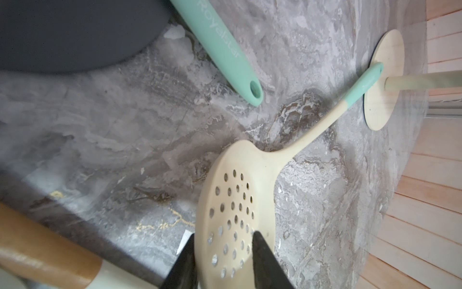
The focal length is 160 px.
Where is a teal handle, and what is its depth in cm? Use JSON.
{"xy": [201, 17], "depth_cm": 8.4}
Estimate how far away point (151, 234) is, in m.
0.108
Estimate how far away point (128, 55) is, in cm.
8.0
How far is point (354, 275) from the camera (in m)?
0.392
